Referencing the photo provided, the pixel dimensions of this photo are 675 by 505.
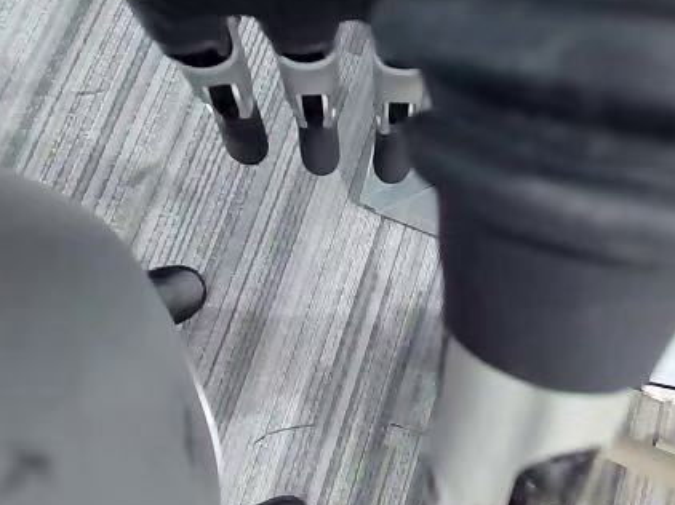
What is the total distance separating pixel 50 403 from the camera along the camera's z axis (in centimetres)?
11.8

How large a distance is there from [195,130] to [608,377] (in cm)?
58.6

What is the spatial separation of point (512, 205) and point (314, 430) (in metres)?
0.595

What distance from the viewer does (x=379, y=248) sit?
25.46 inches

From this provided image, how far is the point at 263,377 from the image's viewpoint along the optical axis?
1.947ft

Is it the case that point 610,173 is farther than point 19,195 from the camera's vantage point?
No

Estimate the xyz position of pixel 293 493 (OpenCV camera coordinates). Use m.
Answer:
(-0.052, 0.292, 0.592)

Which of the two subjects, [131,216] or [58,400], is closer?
[58,400]

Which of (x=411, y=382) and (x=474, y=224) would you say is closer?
(x=474, y=224)

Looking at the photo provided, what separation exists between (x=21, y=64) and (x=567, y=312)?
644mm

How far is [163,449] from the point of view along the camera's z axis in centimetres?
14.2

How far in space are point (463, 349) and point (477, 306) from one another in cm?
1.4

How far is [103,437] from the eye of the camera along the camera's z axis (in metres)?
0.125

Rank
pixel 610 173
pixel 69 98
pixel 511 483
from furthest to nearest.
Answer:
pixel 69 98
pixel 511 483
pixel 610 173

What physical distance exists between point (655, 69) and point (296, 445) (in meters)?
0.612

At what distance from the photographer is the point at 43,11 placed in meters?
0.562

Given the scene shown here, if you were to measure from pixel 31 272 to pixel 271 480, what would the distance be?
0.527m

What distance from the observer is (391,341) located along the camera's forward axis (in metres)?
0.641

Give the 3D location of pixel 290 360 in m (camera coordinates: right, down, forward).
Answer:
(-0.057, 0.133, 0.603)

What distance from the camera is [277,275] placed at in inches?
23.94

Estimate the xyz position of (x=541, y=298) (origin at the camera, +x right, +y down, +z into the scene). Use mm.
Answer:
(28, 6, 64)

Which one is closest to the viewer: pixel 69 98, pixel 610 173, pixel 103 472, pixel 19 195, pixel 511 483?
pixel 610 173

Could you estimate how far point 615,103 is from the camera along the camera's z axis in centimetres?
4.9
